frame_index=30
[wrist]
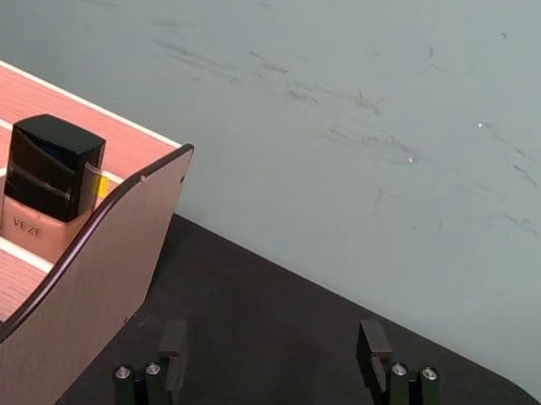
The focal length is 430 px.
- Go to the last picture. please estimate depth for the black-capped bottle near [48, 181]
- 0.202 m
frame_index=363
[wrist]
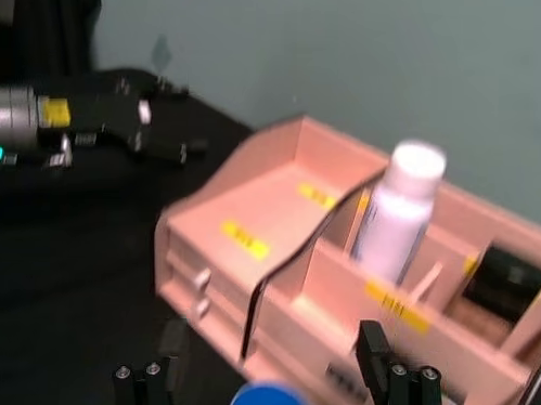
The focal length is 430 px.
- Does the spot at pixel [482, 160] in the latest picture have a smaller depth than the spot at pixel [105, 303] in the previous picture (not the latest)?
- nope
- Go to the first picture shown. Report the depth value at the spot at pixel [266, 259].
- 0.443 m
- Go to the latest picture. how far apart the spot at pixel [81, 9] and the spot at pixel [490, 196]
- 0.883 m
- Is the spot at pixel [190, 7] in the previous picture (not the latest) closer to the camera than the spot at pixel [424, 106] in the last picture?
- yep
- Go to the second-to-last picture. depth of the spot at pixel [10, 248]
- 0.183 m
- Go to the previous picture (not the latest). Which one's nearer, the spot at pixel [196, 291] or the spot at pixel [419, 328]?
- the spot at pixel [196, 291]
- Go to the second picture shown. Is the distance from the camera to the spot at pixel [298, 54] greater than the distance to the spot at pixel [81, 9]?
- nope
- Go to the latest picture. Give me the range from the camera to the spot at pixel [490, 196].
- 0.505 m
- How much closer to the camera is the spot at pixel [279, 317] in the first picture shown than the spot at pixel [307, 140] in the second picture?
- 0.073 m
